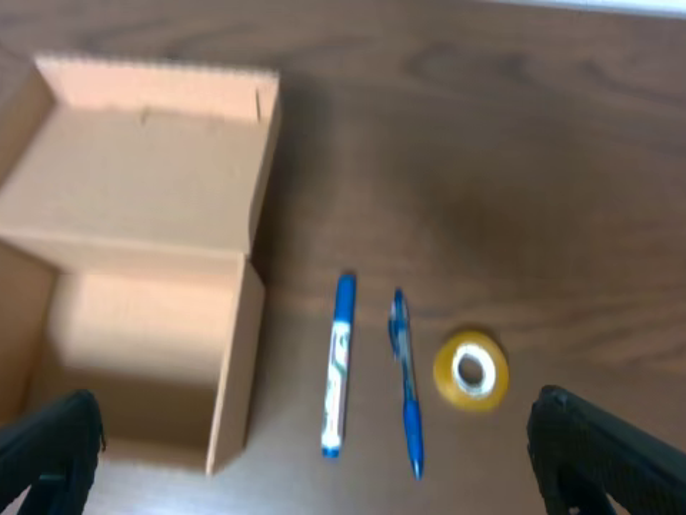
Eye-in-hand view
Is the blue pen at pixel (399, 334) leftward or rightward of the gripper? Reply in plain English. To grasp the blue pen at pixel (399, 334), the jaws have to slide right.
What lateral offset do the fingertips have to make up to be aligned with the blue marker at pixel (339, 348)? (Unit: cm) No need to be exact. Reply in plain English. With respect to the gripper tips, the lateral displacement of the blue marker at pixel (339, 348) is 2 centimetres right.
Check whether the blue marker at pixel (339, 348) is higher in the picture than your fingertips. Yes.
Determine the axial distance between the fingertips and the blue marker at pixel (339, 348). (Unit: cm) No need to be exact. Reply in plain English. The remaining forward travel before the fingers are even with the blue marker at pixel (339, 348) is 23 centimetres.
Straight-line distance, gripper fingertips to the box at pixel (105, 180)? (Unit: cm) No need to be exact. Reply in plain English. From the end effector fingertips to the box it is 30 centimetres.
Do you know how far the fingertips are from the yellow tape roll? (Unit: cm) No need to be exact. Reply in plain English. Measured at the fingertips, my distance to the yellow tape roll is 30 centimetres.
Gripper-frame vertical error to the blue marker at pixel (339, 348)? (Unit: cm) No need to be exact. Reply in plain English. The TCP, moving up or down in gripper coordinates to center on the blue marker at pixel (339, 348), needs to go 15 centimetres down.
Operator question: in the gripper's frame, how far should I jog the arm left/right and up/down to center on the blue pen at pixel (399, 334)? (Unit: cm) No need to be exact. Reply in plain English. In gripper coordinates, pointing the fingers straight at the blue pen at pixel (399, 334) calls for a shift of 7 centimetres right and 14 centimetres down.
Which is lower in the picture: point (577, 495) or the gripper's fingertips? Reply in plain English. In the picture, point (577, 495) appears lower than the gripper's fingertips.
